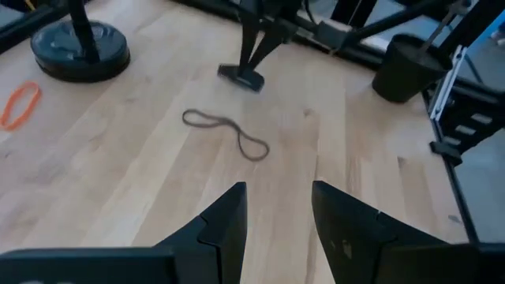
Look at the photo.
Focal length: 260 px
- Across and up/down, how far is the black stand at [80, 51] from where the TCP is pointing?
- You'd go 0.265 m to the left and 0.057 m up.
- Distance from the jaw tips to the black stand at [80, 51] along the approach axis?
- 0.297 m or so.
